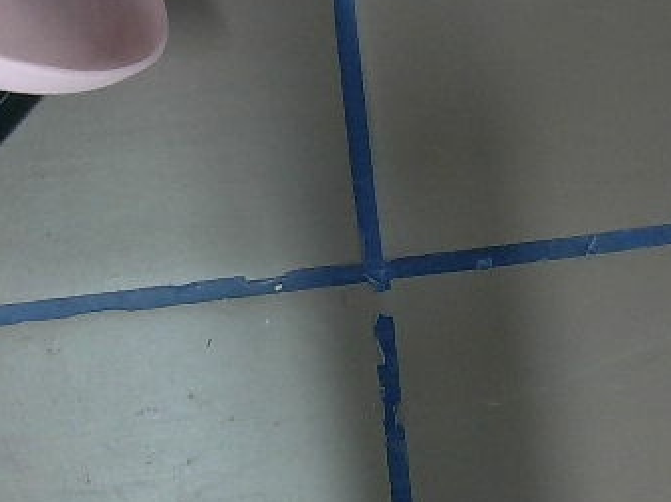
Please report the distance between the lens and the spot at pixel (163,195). Approx. 436 mm
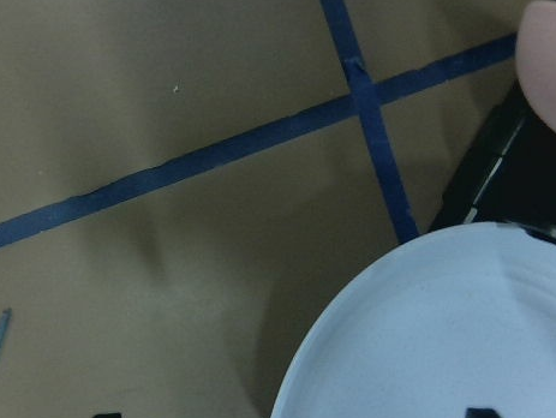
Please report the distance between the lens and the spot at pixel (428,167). Approx. 253 mm
